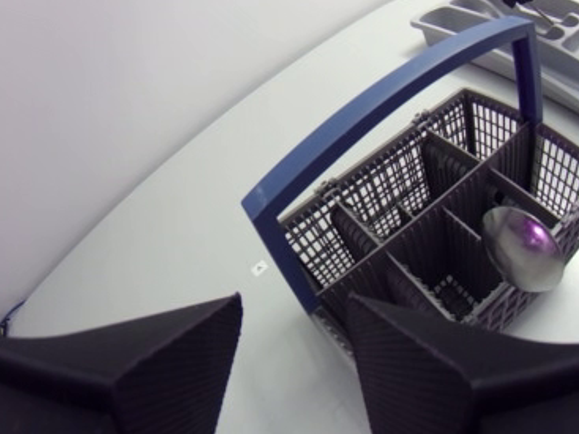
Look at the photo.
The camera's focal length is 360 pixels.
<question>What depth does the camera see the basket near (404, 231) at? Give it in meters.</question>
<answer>0.223 m</answer>
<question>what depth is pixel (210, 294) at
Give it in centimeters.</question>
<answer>41.6 cm</answer>
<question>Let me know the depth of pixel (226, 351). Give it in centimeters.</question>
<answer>9.8 cm</answer>
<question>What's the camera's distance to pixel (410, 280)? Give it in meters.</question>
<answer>0.215 m</answer>
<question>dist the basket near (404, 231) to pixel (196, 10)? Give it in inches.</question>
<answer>22.4 in</answer>
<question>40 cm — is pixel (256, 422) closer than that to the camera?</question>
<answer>Yes</answer>
